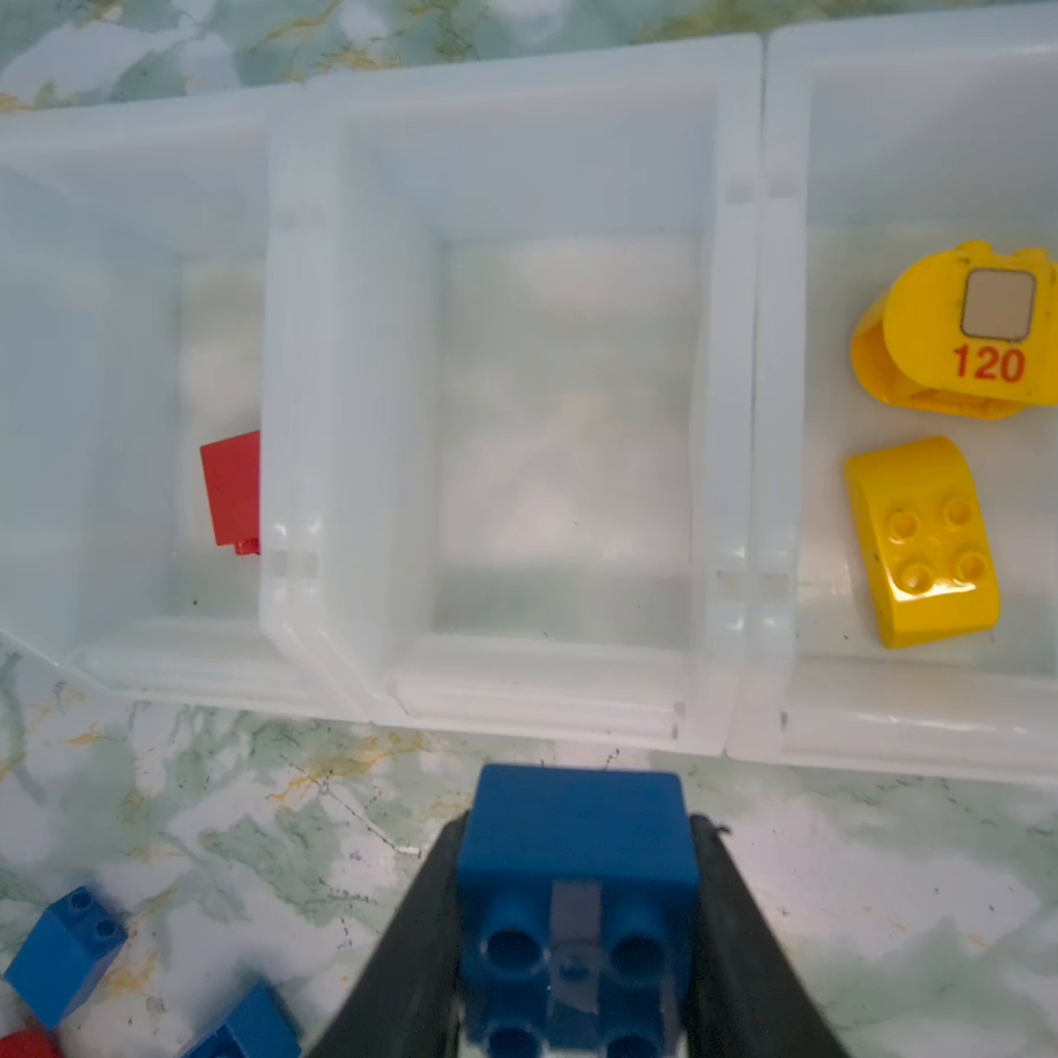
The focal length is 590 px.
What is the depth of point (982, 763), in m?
0.172
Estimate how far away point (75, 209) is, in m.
0.210
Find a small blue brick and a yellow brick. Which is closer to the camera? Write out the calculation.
Small blue brick: pixel (74, 942), depth ≈ 25.1 cm
Yellow brick: pixel (909, 487), depth ≈ 19.0 cm
Depths: 19.0 < 25.1
Closer: yellow brick
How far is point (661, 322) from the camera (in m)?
0.221
